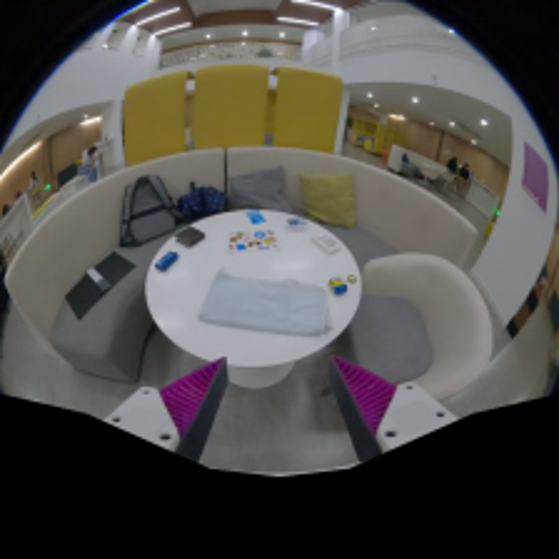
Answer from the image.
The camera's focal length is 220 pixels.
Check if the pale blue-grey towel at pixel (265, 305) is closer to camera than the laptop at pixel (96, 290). yes
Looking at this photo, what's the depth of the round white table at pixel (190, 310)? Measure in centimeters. Roughly 63.1 centimeters.
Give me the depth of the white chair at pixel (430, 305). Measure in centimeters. Approximately 88.3 centimeters.
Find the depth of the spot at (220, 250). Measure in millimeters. Roughly 847 millimeters.
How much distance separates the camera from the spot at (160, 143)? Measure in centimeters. Close to 125.8 centimeters.
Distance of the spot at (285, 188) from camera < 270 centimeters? yes
